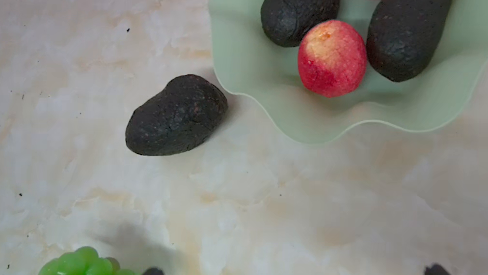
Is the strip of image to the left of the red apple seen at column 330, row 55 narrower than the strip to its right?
no
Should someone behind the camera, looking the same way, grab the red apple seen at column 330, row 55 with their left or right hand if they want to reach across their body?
left
